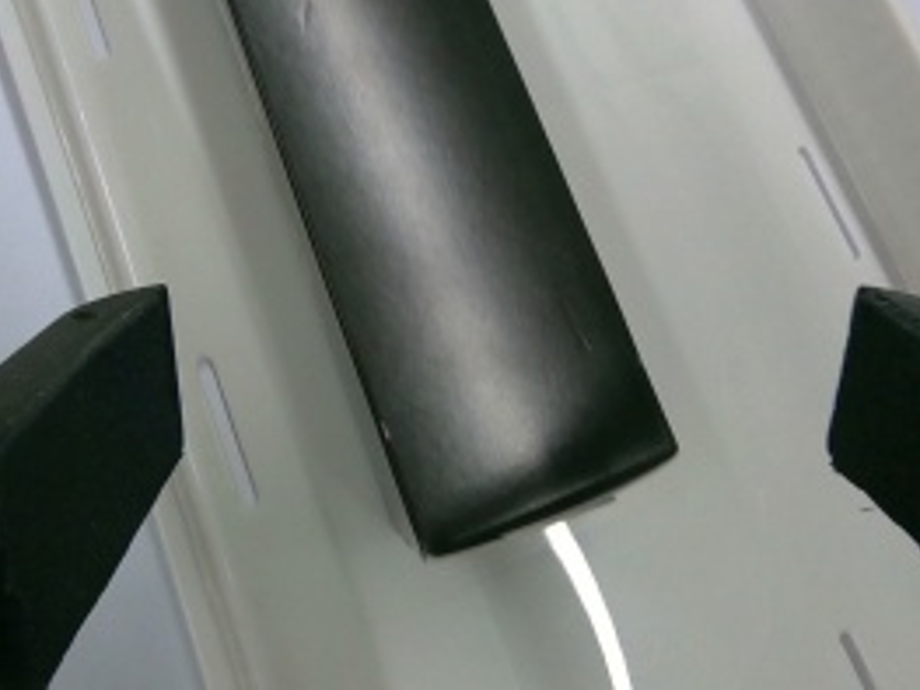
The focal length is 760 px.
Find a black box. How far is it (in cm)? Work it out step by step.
Pixel: (453, 232)
Edges: (298, 209), (539, 124)
Size in pixels = sqrt((539 - 298)^2 + (209 - 124)^2) = 256 px
Physical size ≈ 4.7 cm
Distance = focal length * physical size / size in pixels = 760 * 4.7 / 256 = 14.0 cm
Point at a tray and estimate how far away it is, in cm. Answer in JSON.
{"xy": [750, 376], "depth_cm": 20.0}
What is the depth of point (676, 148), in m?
0.21
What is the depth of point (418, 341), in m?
0.13
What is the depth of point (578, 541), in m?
0.18
